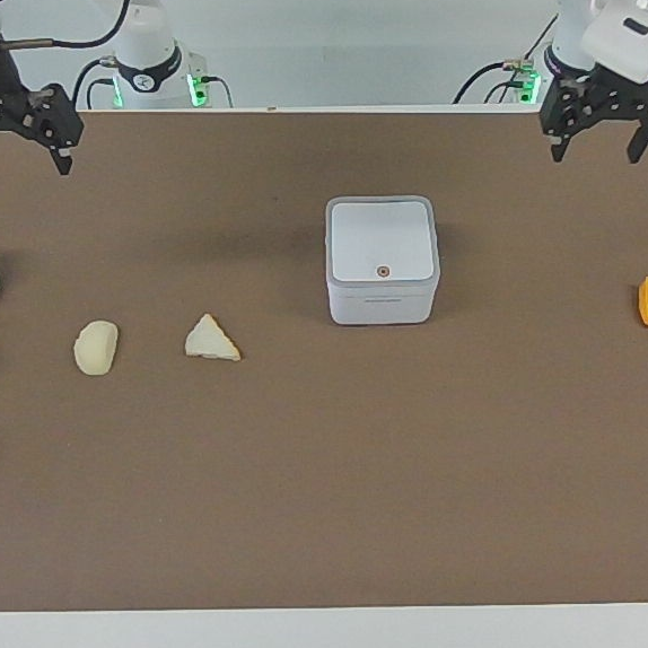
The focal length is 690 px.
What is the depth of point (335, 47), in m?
1.92
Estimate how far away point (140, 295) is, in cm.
101.4
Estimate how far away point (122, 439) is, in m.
0.89
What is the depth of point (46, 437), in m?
0.89
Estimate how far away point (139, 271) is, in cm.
103.8
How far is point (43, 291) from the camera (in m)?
1.01
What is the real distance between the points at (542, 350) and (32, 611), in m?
0.70
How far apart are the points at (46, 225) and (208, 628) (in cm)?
64.1
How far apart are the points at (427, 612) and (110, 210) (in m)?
0.74
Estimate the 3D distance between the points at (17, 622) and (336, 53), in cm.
154.1
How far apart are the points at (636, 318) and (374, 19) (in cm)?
116.5
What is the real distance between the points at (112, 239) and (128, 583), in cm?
49.9
